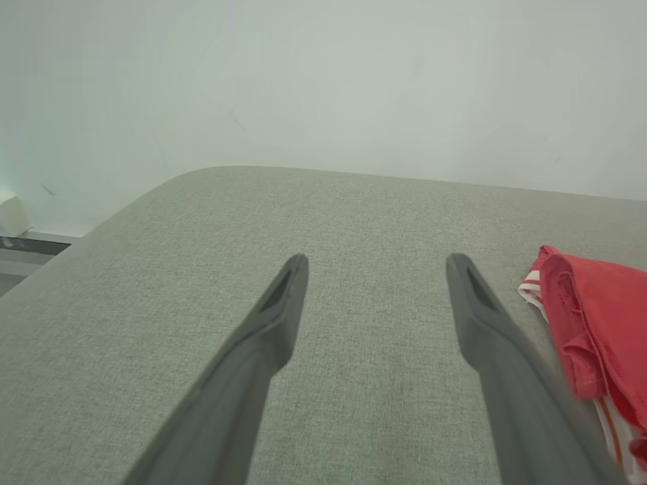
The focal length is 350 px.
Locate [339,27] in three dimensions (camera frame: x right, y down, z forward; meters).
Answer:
(0.027, -0.341, 0.553)

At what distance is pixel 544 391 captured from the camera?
0.06m

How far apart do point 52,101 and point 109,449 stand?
77.8 cm

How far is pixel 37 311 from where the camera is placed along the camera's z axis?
278mm

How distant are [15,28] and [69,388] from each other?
0.77 m

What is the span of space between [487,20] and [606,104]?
0.797 ft

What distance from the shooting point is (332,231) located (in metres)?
0.33

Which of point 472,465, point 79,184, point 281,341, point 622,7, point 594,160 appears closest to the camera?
point 281,341

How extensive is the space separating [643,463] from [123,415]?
26.6 cm

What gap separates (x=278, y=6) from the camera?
1.839 ft

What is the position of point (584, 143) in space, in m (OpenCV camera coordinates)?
(0.452, -0.174, 0.540)

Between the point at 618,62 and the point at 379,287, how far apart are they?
0.57 m

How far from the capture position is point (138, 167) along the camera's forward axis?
2.490 feet

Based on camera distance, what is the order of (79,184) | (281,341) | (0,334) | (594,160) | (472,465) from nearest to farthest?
(281,341)
(472,465)
(0,334)
(594,160)
(79,184)

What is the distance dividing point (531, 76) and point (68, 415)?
26.65 inches

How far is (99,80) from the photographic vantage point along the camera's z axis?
0.69m

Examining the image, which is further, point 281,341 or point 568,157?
point 568,157

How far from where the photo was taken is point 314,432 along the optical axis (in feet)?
0.60

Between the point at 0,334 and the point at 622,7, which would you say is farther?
the point at 622,7

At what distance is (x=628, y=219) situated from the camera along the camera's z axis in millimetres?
341

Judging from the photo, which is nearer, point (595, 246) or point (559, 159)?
point (595, 246)

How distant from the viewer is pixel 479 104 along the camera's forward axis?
55.4cm

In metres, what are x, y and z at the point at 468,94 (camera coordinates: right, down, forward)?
(0.241, -0.248, 0.552)
